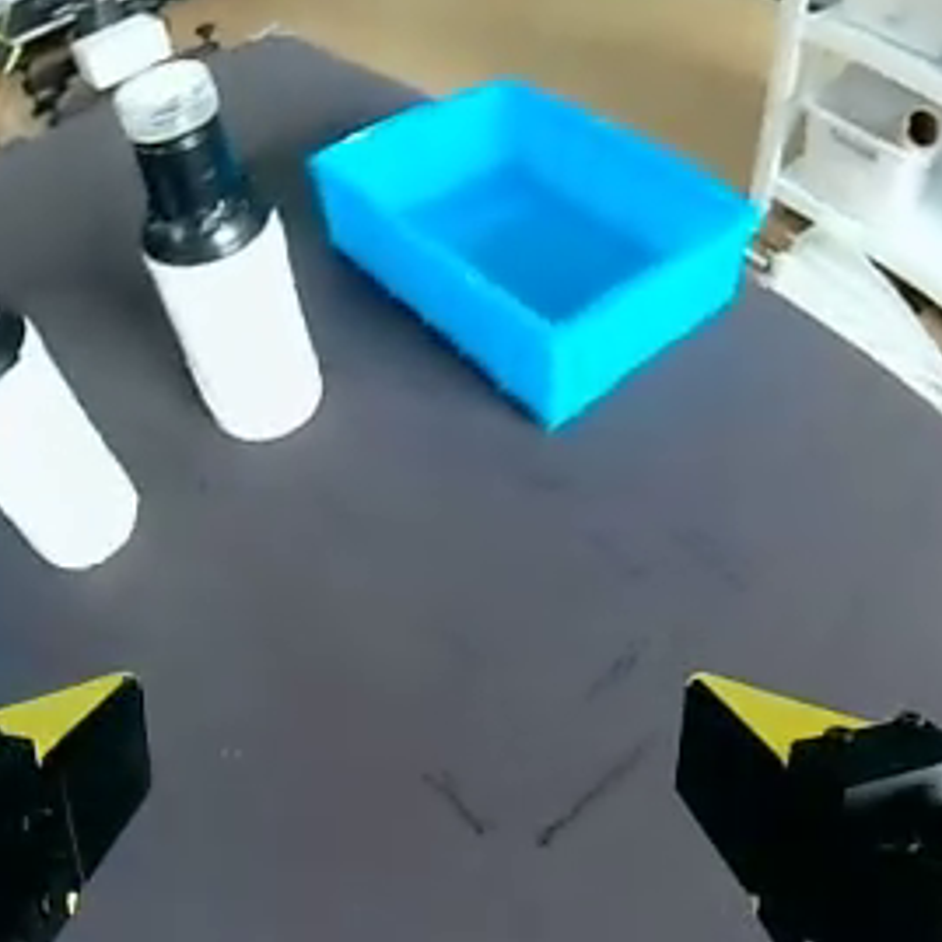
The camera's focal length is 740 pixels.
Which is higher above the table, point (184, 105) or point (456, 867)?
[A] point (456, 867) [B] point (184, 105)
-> B
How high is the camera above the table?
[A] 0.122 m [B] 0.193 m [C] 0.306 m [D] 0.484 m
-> C
